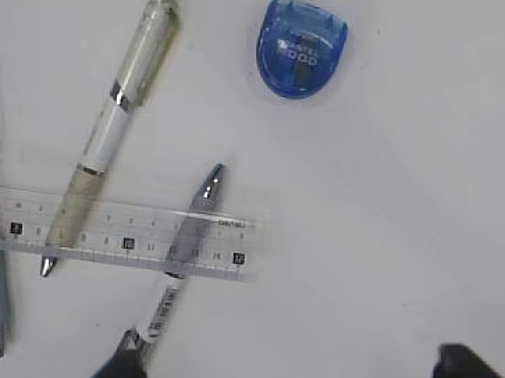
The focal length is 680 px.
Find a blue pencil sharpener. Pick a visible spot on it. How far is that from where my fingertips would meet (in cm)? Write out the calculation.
Where the fingertips would meet: pixel (286, 367), depth ≈ 12.1 cm
Blue pencil sharpener: pixel (301, 49), depth ≈ 29.0 cm
Forward = object depth - fingertip depth = 29.0 - 12.1 = 16.9 cm
Right of the fingertips ≈ 0.5 cm
Down from the fingertips ≈ -10.0 cm
Straight-line distance = sqrt(forward^2 + right^2 + down^2) = sqrt(16.9^2 + 0.5^2 + (-10.0)^2) = 19.6 cm
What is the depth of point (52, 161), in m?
0.316
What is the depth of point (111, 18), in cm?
30.7
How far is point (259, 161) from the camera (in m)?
0.315
